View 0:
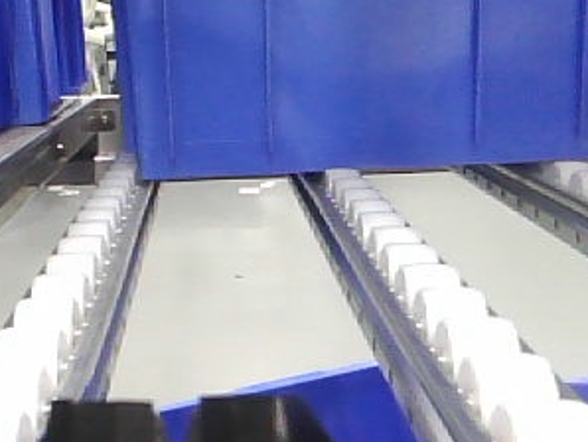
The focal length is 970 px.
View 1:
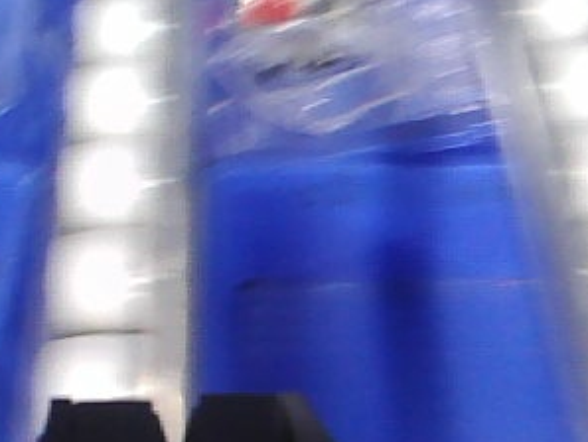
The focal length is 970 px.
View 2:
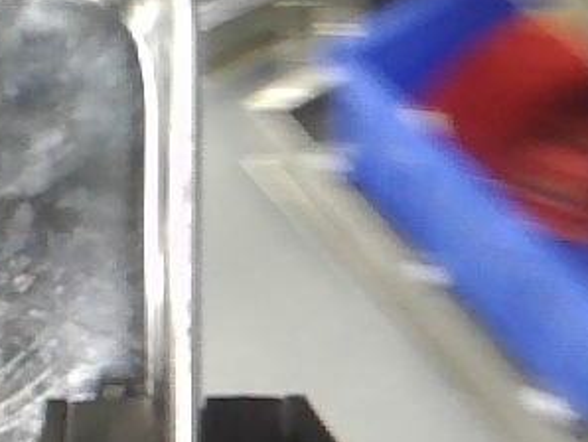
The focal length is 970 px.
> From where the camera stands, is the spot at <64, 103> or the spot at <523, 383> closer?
spot at <64, 103>
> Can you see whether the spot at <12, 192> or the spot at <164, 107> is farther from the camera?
spot at <164, 107>
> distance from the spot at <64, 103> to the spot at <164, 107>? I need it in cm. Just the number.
2.1
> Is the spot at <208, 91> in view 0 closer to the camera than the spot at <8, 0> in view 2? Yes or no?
No.
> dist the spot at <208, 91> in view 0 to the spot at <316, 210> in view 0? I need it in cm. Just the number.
11.6
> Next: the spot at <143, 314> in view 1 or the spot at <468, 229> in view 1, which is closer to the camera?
spot at <143, 314> in view 1
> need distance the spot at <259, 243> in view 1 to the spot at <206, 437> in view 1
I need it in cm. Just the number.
74.0
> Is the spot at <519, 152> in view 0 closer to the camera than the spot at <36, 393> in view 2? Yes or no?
No.
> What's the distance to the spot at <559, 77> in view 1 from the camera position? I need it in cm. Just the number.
69.7
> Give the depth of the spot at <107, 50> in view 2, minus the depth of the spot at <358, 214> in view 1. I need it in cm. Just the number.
-67.3
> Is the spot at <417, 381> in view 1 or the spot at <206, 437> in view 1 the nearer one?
spot at <206, 437> in view 1
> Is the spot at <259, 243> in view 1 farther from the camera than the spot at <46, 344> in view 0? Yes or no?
Yes.
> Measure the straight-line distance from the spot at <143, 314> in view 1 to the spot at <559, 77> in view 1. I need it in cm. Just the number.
46.2
